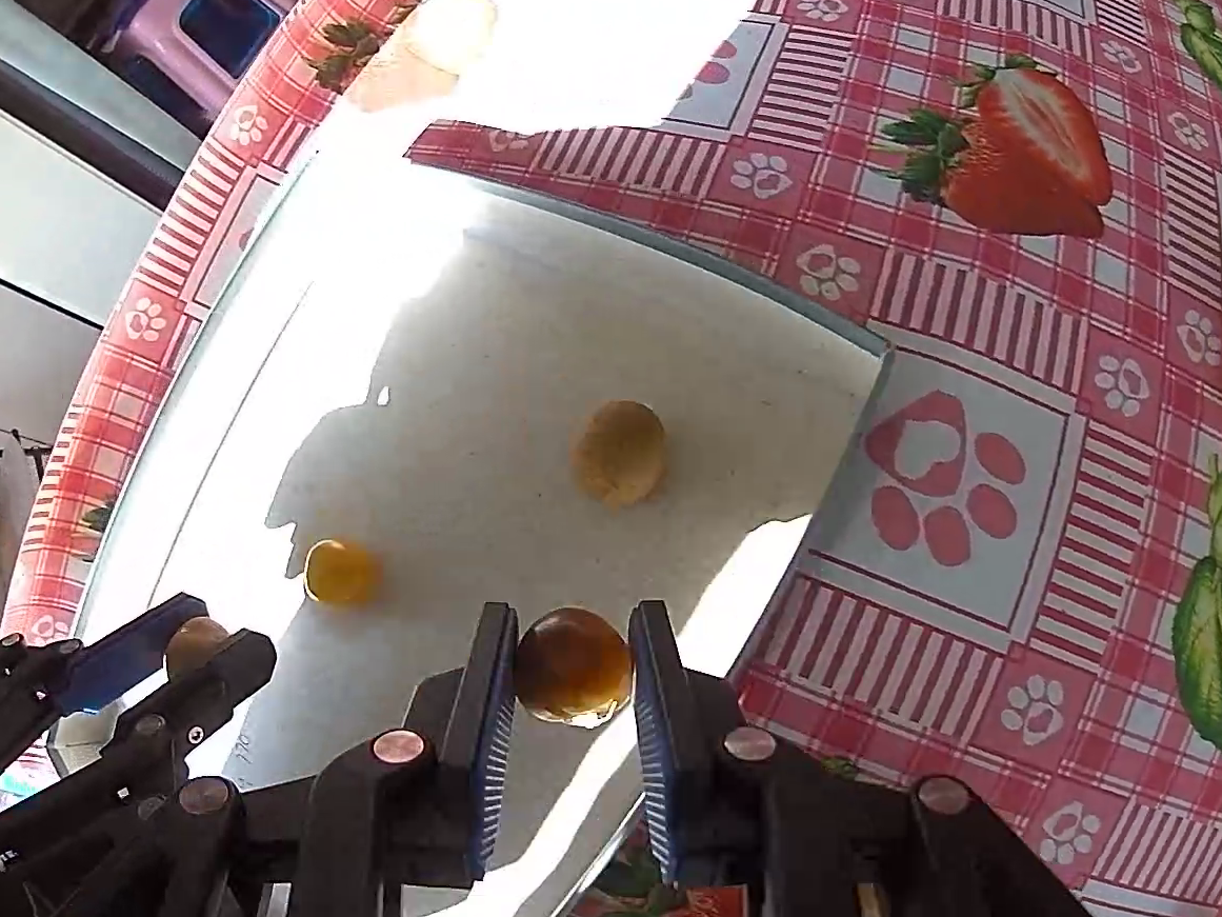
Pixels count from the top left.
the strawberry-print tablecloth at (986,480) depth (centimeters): 14.5
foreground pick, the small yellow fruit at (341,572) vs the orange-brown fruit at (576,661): orange-brown fruit
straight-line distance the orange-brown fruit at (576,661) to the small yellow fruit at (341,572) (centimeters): 9.5
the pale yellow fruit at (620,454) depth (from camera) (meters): 0.159
